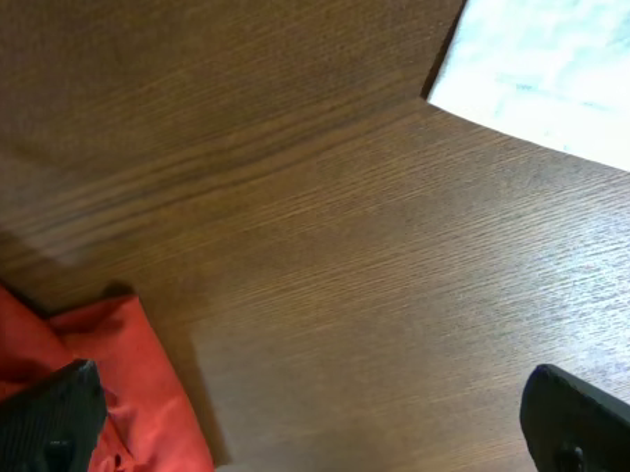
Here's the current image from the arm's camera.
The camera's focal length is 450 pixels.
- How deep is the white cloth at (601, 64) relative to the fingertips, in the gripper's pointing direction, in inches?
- around 6.7 inches
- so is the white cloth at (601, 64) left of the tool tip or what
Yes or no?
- no
